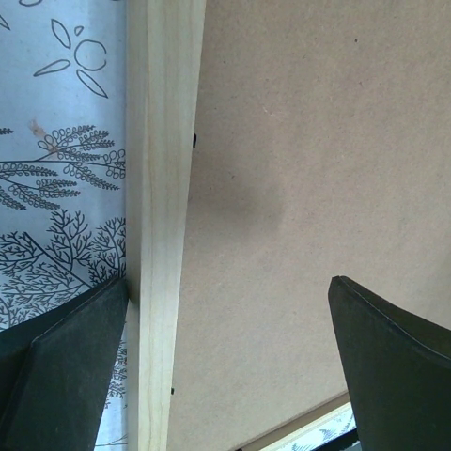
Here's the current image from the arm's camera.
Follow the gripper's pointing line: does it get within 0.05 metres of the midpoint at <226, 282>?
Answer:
Yep
